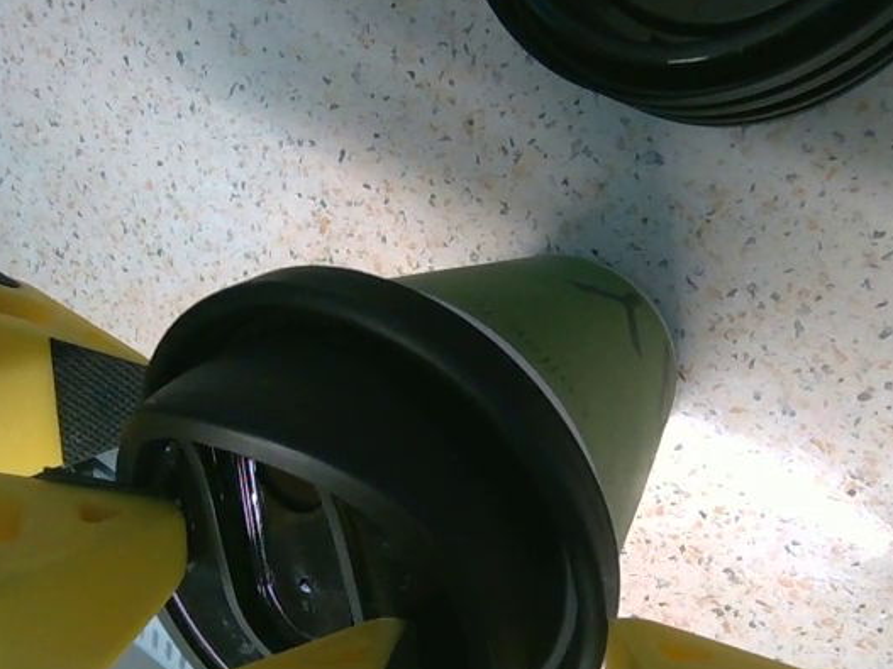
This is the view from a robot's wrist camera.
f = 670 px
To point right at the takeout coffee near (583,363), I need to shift 1.2 cm right and 2.9 cm up.
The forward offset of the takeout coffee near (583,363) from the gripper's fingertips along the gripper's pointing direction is 3.6 cm.
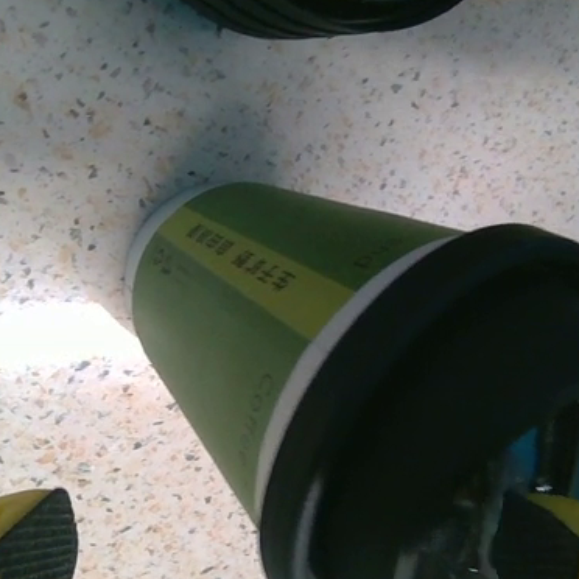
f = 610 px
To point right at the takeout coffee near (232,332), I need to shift 1.1 cm left and 1.4 cm up.
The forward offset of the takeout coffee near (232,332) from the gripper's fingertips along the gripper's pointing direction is 3.3 cm.
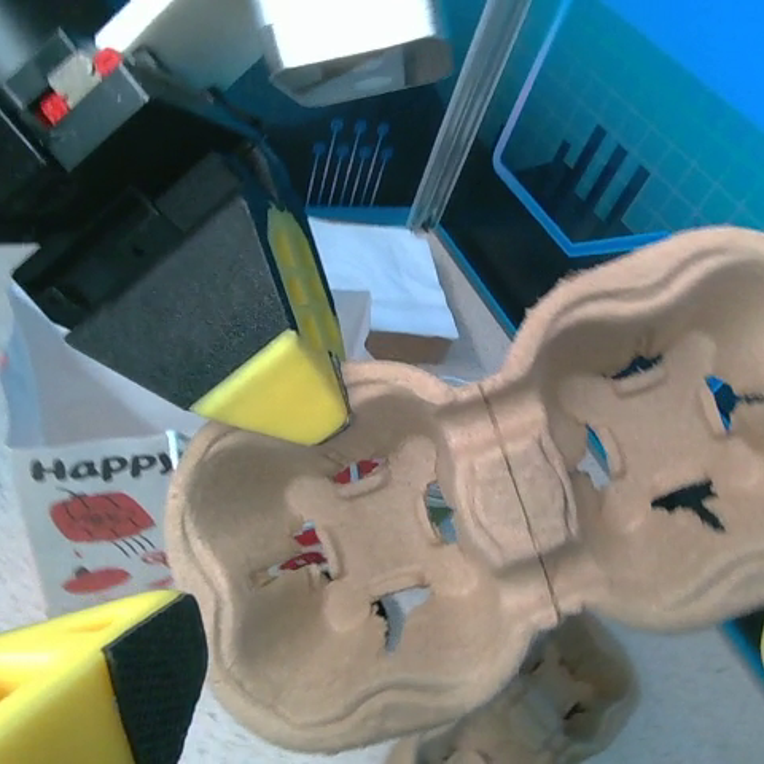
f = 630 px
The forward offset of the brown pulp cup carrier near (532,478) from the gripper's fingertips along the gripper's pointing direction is 8.0 cm.
